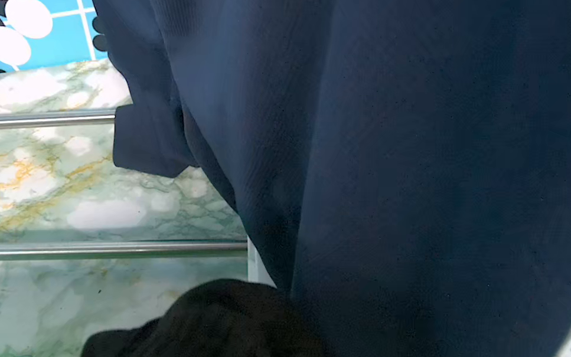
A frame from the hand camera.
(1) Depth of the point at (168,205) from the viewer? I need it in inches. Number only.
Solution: 16.4
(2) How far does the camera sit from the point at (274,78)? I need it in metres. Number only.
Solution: 0.132
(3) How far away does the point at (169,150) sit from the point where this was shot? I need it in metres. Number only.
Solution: 0.413
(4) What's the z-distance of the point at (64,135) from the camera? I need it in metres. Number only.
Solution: 0.459
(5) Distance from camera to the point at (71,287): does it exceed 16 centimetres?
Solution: Yep.
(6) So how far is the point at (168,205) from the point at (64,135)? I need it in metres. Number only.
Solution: 0.177
